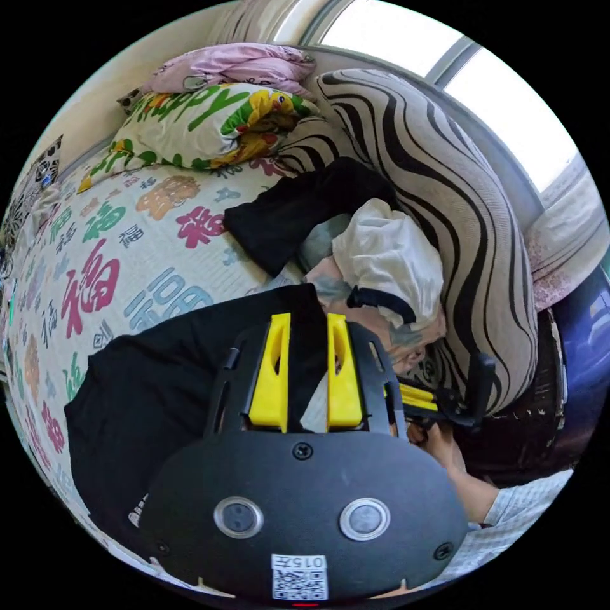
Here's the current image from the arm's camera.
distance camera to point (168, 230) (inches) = 13.3
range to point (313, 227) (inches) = 14.2
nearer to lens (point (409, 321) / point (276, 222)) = point (409, 321)
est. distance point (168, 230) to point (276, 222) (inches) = 10.9
